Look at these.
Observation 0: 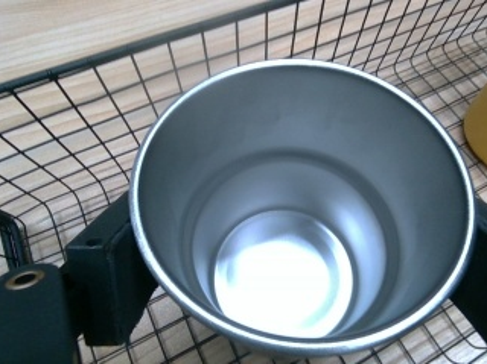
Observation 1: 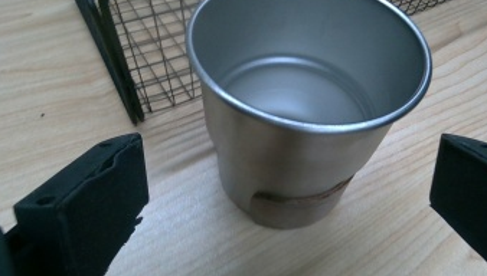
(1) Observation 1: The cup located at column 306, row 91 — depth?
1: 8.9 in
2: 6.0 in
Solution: 2
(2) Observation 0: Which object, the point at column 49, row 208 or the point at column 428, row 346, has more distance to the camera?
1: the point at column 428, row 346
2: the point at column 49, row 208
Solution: 2
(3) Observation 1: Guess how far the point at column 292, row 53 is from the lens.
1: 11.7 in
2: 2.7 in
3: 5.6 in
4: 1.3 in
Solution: 3
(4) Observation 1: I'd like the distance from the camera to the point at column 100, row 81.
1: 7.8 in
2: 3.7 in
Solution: 1
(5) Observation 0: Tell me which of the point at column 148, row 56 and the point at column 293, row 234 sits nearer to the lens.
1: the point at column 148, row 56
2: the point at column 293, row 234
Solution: 2
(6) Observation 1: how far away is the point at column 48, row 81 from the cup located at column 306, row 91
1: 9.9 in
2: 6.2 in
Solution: 2
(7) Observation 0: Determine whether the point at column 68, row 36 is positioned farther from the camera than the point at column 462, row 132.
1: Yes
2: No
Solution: 1
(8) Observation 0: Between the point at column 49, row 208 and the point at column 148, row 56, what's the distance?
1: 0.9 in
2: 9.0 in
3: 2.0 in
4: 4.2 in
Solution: 4
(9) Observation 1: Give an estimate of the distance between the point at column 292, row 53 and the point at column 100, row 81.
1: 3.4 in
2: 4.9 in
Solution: 2
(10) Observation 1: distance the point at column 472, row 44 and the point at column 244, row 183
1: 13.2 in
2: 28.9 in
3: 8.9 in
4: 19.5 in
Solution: 3
